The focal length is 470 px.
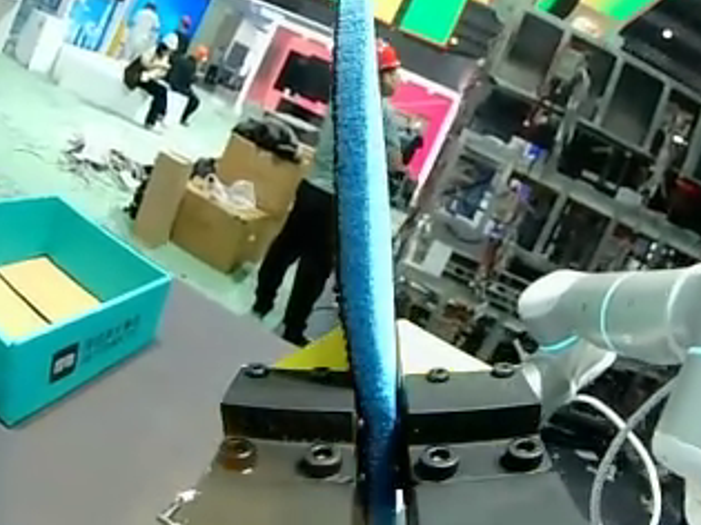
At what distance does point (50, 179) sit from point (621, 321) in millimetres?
3296

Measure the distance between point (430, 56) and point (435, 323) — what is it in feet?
17.202

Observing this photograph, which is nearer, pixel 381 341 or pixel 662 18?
pixel 381 341

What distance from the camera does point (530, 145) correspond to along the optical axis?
2.213 metres

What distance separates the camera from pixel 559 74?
1938 mm

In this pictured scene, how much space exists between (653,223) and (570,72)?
0.898 metres

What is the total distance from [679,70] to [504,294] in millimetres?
6119

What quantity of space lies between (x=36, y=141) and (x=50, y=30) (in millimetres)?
2580

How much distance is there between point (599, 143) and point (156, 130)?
4.591 meters

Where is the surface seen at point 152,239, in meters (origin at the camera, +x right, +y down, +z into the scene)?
(-1.246, -0.095, 2.796)

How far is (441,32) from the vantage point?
20.567 ft

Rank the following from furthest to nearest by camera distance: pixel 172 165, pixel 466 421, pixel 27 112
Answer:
1. pixel 27 112
2. pixel 172 165
3. pixel 466 421

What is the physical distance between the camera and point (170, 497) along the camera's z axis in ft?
1.697

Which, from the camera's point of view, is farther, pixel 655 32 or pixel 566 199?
pixel 655 32

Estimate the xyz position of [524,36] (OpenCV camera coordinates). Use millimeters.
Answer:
(822, -1050, 1937)

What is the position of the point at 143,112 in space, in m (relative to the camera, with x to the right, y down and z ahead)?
(-2.432, -1.598, 4.882)

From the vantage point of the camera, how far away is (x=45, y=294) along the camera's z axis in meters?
0.713

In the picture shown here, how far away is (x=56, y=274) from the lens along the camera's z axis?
0.783 meters

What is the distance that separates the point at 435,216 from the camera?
94.26 inches

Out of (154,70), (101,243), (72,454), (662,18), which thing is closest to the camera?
(72,454)

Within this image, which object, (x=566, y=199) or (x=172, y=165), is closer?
(x=566, y=199)

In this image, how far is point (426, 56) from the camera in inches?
253.54

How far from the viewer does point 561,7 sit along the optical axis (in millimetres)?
5283
